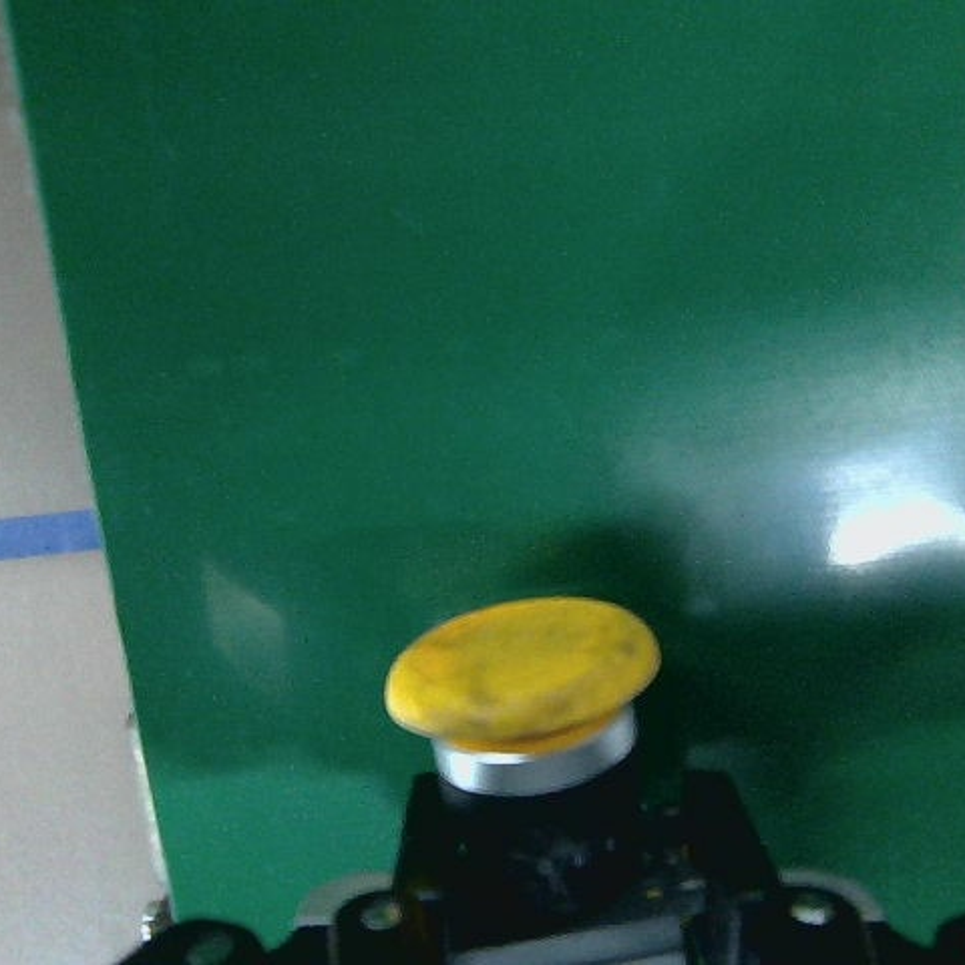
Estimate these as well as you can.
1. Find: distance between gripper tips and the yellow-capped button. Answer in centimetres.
4.2 cm
